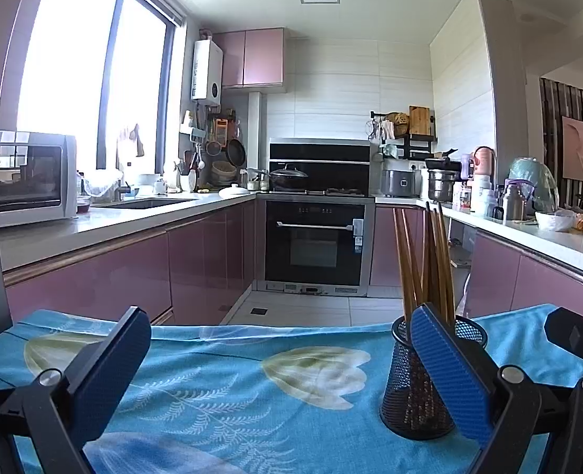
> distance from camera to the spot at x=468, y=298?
About 1.38 metres.
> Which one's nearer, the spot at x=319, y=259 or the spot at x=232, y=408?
The spot at x=232, y=408.
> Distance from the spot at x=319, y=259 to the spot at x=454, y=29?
About 2.16 metres.
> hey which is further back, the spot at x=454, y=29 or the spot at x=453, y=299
The spot at x=454, y=29.
